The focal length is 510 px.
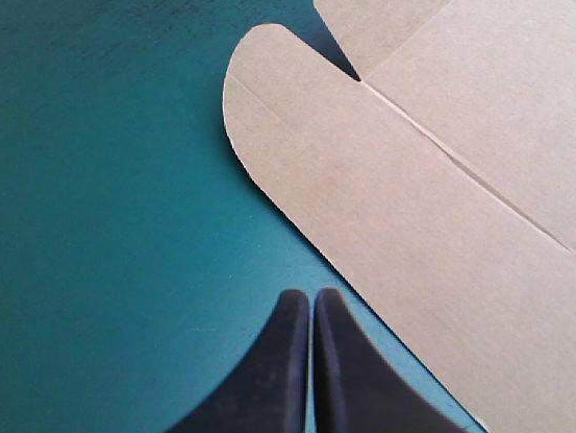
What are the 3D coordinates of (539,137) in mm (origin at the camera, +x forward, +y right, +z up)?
(365, 180, 57)

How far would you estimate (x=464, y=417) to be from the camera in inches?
10.19

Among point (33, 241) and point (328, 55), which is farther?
point (328, 55)

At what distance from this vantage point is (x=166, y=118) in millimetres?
372

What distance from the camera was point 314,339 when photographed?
0.103 metres

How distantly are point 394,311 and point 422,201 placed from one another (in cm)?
8.1

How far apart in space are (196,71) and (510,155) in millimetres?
243

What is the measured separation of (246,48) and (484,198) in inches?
8.74

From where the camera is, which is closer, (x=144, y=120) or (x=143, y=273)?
(x=143, y=273)

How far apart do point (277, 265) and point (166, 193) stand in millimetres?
90

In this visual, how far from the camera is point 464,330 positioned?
283 millimetres

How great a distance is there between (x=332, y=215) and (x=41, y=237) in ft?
0.579

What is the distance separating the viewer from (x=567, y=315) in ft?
0.946

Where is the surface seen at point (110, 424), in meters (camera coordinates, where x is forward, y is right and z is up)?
(0.257, -0.085, -0.099)

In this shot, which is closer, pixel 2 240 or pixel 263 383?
pixel 263 383

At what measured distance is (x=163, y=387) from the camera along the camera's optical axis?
26.6 cm

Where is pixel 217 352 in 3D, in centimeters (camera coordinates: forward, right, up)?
(27.6, -3.7, -7.1)

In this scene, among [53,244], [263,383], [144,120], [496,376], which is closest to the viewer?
[263,383]

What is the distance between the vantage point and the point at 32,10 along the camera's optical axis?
0.444 metres

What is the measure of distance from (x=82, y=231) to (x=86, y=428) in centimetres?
11.5

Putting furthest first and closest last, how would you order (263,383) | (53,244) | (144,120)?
(144,120) → (53,244) → (263,383)

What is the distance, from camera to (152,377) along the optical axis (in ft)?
0.883

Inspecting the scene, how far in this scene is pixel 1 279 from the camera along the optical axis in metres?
0.300
